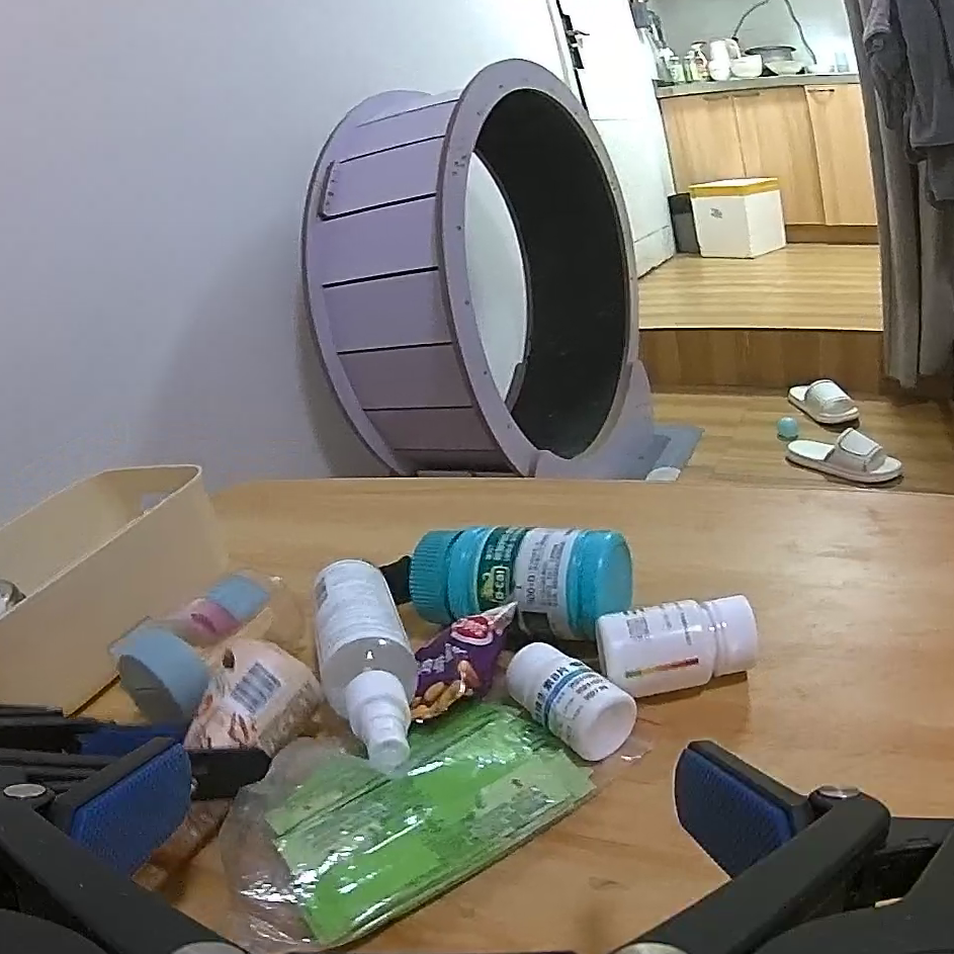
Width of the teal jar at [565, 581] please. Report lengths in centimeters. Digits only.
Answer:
3.9
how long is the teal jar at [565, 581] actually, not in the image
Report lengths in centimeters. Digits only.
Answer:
9.6
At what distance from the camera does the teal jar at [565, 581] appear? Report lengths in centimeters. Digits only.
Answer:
29.4
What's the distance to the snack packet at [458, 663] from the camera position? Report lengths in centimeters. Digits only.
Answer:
28.2
